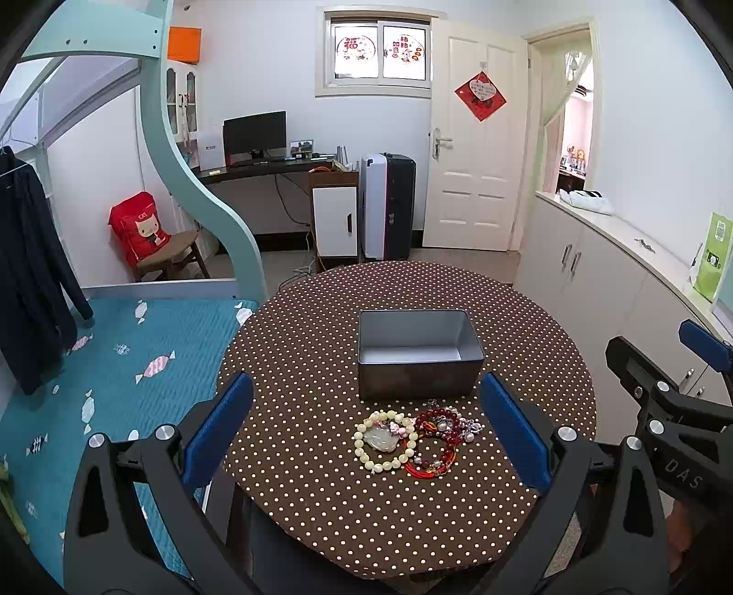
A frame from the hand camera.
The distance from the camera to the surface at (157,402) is 567 mm.
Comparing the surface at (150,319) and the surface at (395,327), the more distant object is the surface at (150,319).
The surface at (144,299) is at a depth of 931 mm.
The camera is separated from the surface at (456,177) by 2008 mm.
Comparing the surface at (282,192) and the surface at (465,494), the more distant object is the surface at (282,192).
